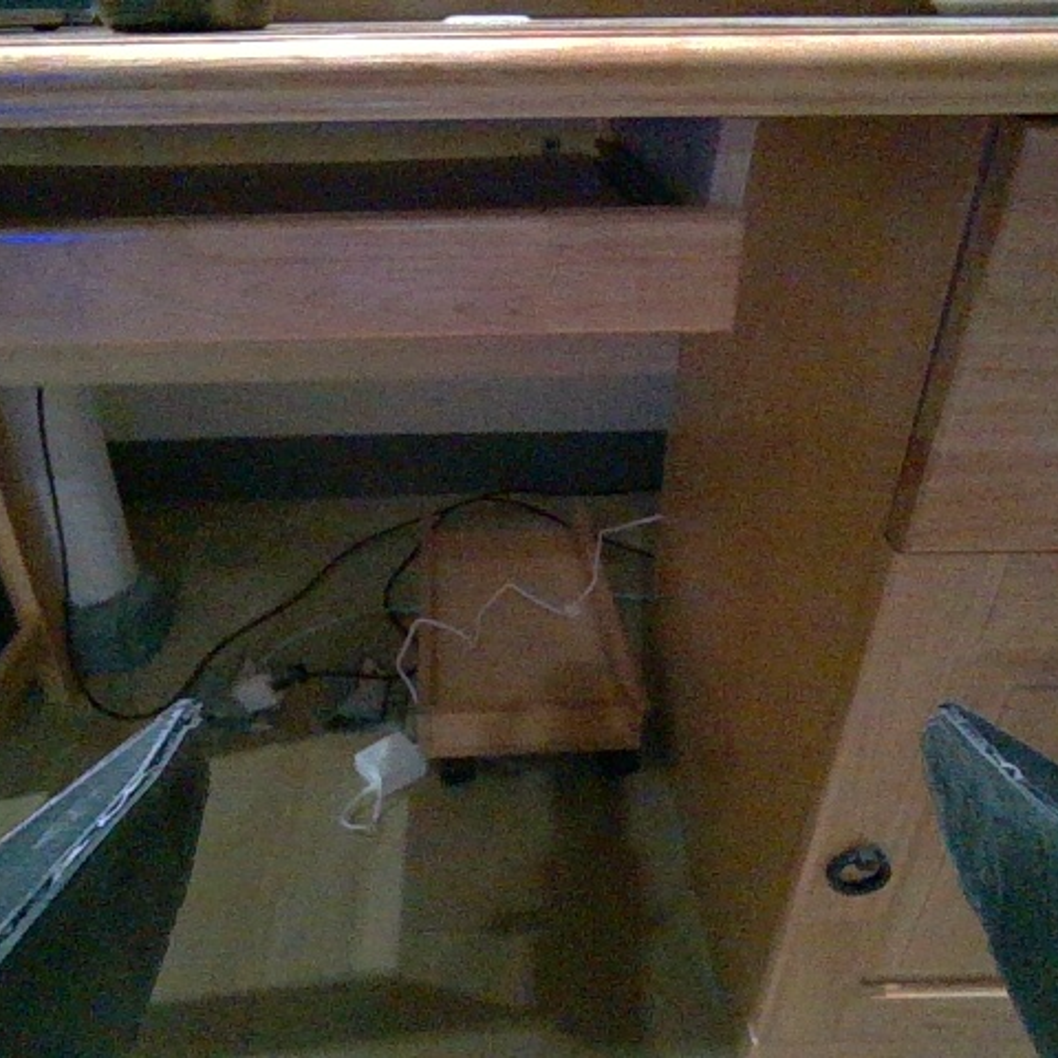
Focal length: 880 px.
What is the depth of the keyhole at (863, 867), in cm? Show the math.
Physical span ≈ 4.1 cm
Endpoints: (830, 885), (887, 856)
Span in pixels = √((887 − 830)² + (885 − 856)²) = 64 px
Depth = focal length × physical span / span in pixels = 880 × 4.1 / 64 = 56.4 cm
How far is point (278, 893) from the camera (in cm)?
86.0
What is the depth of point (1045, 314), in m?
0.370
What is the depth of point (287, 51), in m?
0.298
